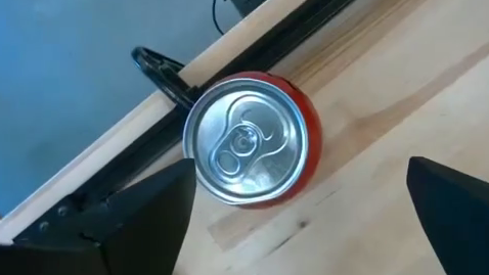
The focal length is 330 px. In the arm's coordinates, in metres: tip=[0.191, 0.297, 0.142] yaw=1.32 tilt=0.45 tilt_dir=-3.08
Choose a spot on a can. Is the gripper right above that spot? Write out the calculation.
Can: at (253, 129)
Going straight down, the gripper lands at: (309, 167)
Offset right in the picture ≈ -0.024 m
Offset up in the picture ≈ 0.016 m
Picture right, in the arm's axes = (cos(yaw), sin(yaw)) = (cos(1.32), sin(1.32)) = (0.248, 0.969)
Picture up, in the arm's axes = (-sin(yaw), cos(yaw)) = (-0.969, 0.248)
Move = offset right × picture right + offset up × picture up = -0.024 × (0.248, 0.969) + 0.016 × (-0.969, 0.248) = (-0.021, -0.019) m
Goal = tip + move = (0.191, 0.297) + (-0.021, -0.019) = (0.170, 0.278) m
Distance to move = √((-0.021)² + (-0.019)²) = 0.028 m
Lined up (within 0.02 m)? 0.028 ≥ 0.02, so no
